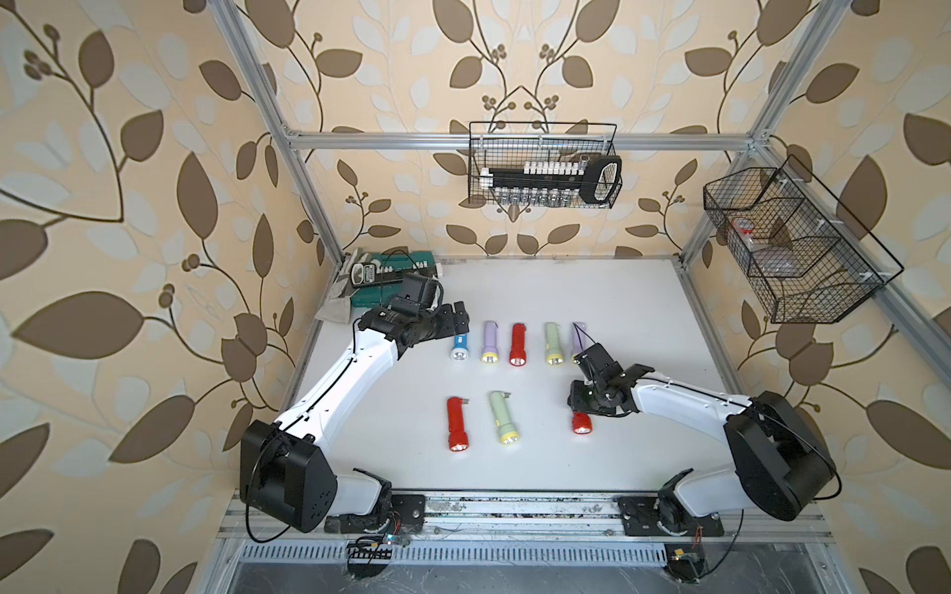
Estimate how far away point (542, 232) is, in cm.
118.0
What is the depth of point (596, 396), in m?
0.753
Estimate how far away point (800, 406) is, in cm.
81.8
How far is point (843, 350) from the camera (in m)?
0.719
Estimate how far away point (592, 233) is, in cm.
119.1
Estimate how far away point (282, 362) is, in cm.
96.2
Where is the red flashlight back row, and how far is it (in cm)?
(517, 357), 96.4 cm
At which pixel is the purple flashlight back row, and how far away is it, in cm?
(489, 356), 96.4 cm
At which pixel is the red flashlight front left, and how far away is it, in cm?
(458, 439), 83.4 cm
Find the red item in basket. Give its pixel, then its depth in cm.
(745, 227), 81.6 cm
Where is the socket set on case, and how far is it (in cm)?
(360, 274), 109.9 cm
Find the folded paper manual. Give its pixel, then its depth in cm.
(337, 309), 109.3 cm
